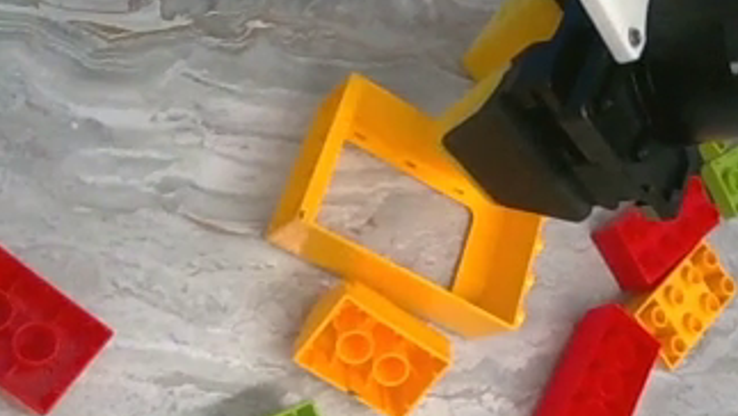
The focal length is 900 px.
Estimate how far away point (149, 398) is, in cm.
30.0
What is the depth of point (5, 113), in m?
0.299
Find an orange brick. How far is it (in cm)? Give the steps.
Pixel: (373, 350)
Edges: (311, 314), (433, 386)
Size in pixels = √((433 − 311)² + (386 − 314)²) = 142 px
Physical size ≈ 5.1 cm
Distance = focal length × physical size ÷ size in pixels = 900 × 5.1 ÷ 142 = 32.3 cm
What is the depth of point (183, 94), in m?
0.334
